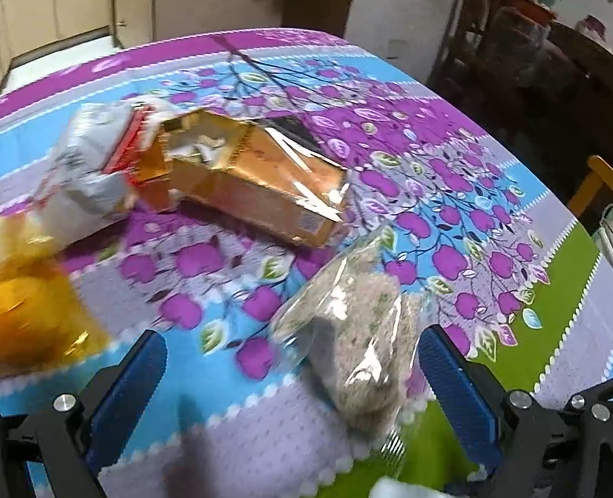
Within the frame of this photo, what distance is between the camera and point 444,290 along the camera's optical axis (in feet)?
0.55

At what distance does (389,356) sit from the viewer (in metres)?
0.11

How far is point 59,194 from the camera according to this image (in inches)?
4.24

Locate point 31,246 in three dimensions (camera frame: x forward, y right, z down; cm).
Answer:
(10.7, -12.1, -0.1)

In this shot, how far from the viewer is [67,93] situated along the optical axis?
0.745 ft

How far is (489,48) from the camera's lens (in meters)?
1.33

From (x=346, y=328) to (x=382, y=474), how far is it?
66mm

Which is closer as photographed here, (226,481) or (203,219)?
(226,481)

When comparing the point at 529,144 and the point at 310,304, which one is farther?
the point at 529,144

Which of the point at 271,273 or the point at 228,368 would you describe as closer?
the point at 228,368

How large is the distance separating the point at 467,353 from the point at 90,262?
0.20 meters

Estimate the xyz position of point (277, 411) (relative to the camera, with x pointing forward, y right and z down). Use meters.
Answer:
(0.117, -0.011, 0.064)

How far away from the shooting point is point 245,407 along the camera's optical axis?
11.5cm

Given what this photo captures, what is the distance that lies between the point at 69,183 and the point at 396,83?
35.0cm

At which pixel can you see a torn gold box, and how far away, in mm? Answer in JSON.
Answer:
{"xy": [253, 176], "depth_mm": 150}

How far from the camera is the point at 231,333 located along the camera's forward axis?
13.3cm

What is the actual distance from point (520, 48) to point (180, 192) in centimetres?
187.0

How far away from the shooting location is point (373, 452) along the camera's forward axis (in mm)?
112
